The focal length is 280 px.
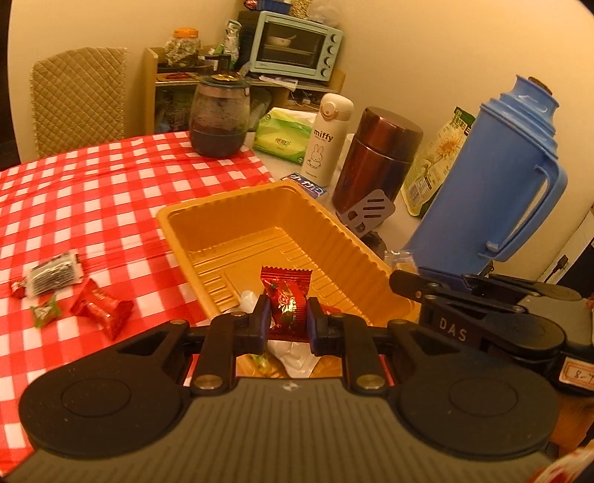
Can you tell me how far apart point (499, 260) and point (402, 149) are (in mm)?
226

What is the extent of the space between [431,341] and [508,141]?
27.4cm

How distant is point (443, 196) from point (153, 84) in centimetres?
95.2

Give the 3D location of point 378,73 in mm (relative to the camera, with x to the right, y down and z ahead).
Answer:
(390, -699, 1019)

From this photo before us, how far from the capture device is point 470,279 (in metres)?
0.167

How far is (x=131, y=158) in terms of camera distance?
0.487 meters

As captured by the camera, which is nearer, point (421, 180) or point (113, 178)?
point (113, 178)

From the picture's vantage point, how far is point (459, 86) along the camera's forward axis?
74.7 cm

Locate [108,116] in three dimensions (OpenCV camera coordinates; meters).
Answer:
(-0.734, -0.478, 0.871)

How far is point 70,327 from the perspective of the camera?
221mm

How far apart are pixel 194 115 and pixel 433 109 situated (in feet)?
2.825

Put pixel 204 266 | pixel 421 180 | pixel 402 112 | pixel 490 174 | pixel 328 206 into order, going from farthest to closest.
pixel 402 112 > pixel 421 180 > pixel 328 206 > pixel 204 266 > pixel 490 174

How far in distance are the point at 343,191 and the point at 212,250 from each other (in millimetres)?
253

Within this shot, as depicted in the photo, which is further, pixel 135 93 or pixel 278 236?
pixel 135 93

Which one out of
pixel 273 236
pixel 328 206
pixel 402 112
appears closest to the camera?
pixel 273 236

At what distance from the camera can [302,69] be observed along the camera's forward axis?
1133 mm

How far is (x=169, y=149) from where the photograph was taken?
20.97 inches

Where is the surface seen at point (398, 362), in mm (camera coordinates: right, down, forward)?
(35, 41, 77)

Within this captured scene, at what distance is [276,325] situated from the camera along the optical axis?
13.5cm

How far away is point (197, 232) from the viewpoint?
1.107ft

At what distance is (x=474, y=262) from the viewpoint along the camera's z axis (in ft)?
0.997

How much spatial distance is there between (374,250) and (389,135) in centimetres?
18.6

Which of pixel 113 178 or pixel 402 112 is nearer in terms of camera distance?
pixel 113 178
